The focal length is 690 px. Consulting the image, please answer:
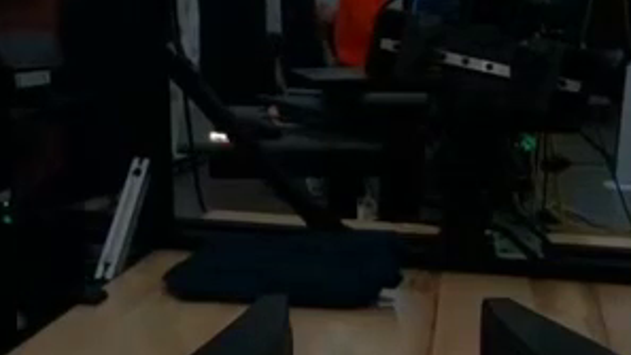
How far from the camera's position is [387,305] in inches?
25.91

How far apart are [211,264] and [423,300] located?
22.0 centimetres

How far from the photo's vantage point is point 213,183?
103.4 cm

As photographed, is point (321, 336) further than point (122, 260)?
No

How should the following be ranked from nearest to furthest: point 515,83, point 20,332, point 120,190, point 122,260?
point 515,83 < point 20,332 < point 122,260 < point 120,190

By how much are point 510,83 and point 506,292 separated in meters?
0.233

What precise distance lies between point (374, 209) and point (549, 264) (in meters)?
0.451

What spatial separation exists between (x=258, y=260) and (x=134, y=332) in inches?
6.47

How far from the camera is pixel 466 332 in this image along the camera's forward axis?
601 millimetres

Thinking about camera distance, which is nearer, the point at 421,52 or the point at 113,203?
the point at 421,52

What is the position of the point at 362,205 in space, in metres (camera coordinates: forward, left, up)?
(1.172, -0.079, -0.048)

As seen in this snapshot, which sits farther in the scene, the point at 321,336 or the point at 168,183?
the point at 168,183

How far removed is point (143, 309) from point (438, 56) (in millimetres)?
350

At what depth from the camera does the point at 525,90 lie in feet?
1.864

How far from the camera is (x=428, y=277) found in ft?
2.407

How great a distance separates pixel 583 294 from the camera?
692 millimetres

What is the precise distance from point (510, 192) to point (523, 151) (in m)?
0.046

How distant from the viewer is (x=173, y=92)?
31.40 inches

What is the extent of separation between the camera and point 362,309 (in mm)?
645

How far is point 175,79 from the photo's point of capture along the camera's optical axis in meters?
0.772

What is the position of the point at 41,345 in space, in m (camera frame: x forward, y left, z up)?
(0.561, 0.223, -0.137)

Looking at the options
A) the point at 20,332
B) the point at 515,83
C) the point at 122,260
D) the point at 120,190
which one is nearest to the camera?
the point at 515,83

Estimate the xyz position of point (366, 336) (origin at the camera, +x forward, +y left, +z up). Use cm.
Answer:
(58.8, -4.4, -13.7)
